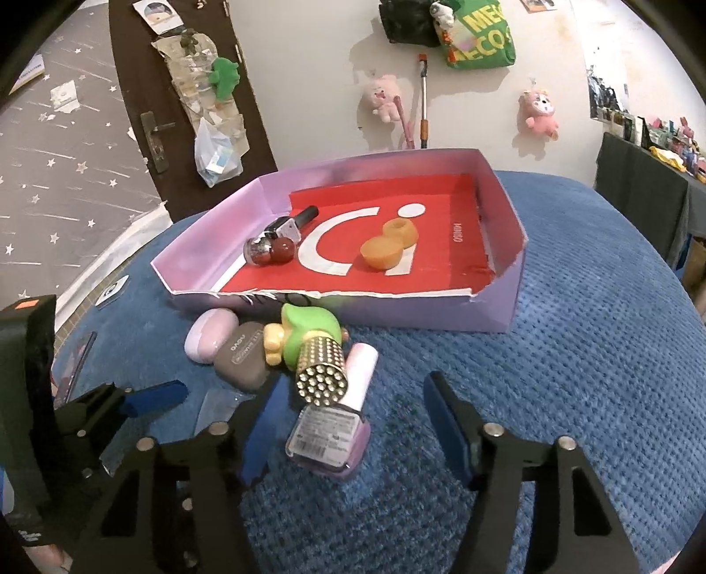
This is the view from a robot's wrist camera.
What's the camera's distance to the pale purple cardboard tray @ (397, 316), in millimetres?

167

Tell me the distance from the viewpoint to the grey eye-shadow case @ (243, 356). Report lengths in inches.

6.7

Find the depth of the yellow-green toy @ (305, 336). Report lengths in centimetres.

15.0

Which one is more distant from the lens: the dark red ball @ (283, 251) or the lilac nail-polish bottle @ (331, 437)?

dark red ball

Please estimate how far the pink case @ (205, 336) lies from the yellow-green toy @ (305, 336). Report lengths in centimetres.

9.6

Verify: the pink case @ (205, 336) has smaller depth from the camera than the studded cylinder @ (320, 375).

no

